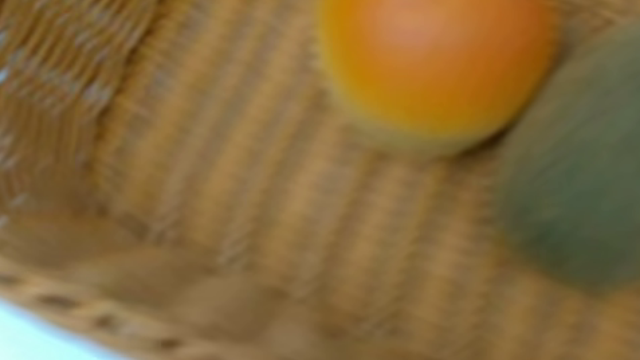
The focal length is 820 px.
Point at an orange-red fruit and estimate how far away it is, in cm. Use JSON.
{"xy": [435, 27], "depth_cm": 20.8}
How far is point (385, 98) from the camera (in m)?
0.216
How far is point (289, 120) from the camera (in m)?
0.253
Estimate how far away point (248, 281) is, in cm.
24.0
